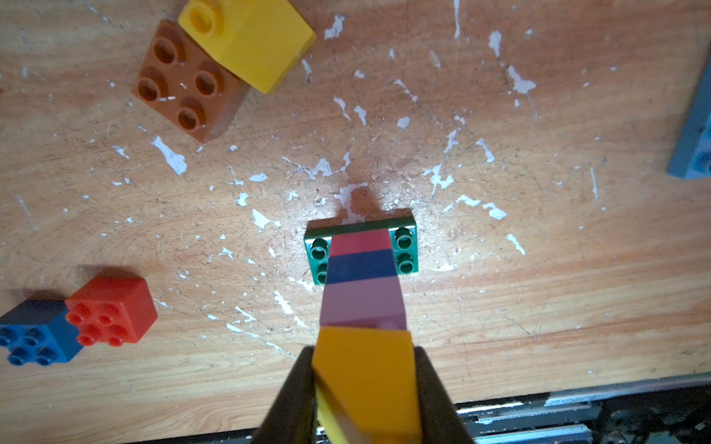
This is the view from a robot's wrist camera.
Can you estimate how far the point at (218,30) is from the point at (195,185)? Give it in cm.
About 8.1 centimetres.

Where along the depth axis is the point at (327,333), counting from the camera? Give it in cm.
About 8.7 centimetres.

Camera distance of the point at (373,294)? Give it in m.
About 0.107 metres.

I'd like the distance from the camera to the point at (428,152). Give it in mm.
About 136 millimetres.

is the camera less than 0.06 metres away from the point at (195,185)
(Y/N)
N.

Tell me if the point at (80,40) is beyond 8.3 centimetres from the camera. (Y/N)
Y.

